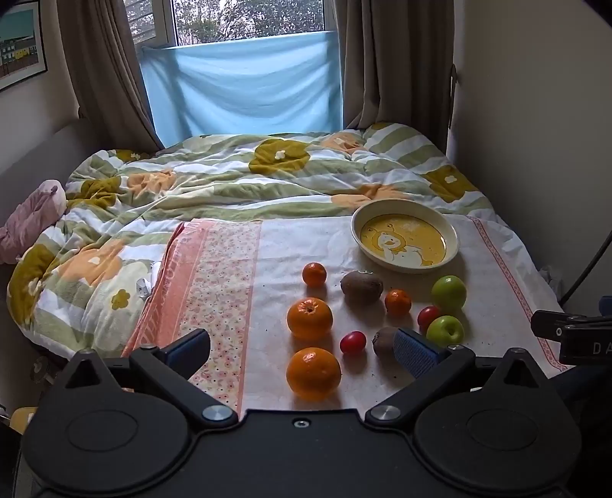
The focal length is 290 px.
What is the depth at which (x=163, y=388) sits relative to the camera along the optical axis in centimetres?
6.8

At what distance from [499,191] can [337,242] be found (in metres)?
1.017

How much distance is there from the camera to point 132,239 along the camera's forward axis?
891 millimetres

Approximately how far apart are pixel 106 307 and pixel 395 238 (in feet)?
2.507

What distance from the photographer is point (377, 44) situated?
100.5 cm

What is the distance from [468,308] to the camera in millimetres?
391

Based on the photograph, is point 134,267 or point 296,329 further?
point 134,267

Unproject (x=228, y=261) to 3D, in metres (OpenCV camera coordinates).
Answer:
(-0.131, -0.008, 0.497)

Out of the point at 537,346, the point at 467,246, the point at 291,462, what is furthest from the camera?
the point at 467,246

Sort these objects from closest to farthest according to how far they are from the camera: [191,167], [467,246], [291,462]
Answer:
1. [291,462]
2. [467,246]
3. [191,167]

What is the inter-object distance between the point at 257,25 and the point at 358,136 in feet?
2.920

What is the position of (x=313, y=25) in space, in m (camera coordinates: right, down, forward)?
(0.066, -1.348, 1.174)

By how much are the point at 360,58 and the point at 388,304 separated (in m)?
1.282

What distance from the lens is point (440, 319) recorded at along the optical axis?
0.332m

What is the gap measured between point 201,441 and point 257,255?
1.510 ft

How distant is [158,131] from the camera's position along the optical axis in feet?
4.997

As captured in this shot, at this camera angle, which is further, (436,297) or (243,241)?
(243,241)

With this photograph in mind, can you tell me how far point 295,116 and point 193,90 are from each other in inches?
25.44

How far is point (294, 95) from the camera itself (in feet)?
4.785

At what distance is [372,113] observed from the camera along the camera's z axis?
1.265 m

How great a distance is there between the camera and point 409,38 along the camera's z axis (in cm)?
100.2

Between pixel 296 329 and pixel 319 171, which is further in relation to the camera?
pixel 319 171

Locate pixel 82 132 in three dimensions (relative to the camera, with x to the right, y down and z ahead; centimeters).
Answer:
(-128.8, -78.1, 116.1)
